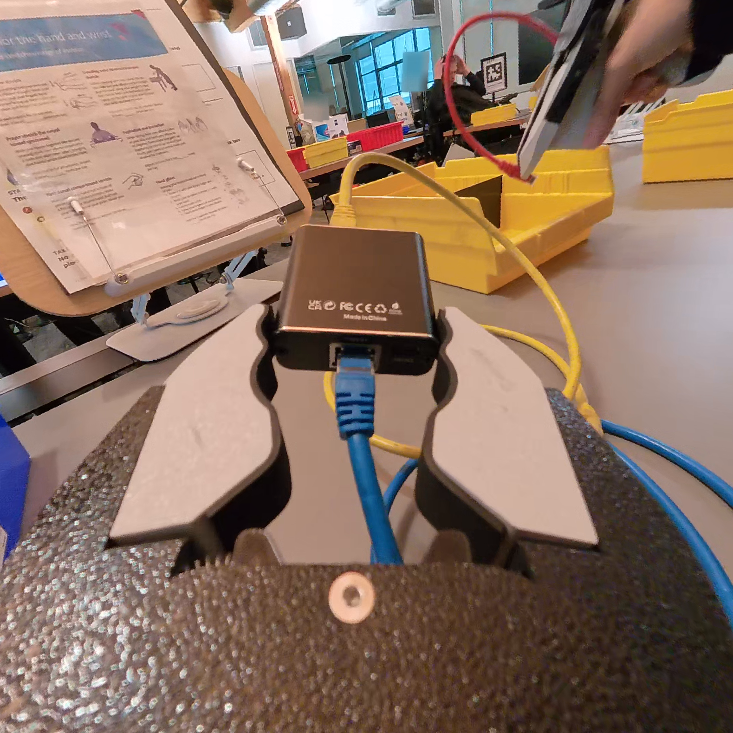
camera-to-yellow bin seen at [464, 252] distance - 15.1 inches
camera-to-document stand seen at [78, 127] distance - 13.9 inches
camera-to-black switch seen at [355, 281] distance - 5.1 inches
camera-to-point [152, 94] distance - 15.6 inches
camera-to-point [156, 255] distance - 14.4 inches
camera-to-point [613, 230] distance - 18.6 inches
